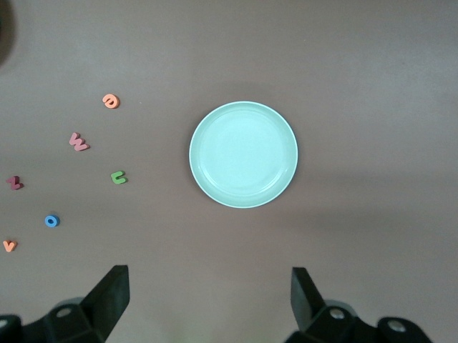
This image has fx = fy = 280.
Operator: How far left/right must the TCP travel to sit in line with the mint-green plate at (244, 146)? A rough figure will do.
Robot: Right 4 cm.
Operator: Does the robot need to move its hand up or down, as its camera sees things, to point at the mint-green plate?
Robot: Up.
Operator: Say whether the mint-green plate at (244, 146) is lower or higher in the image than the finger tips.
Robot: Higher.
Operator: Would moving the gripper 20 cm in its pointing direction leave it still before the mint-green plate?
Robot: Yes.
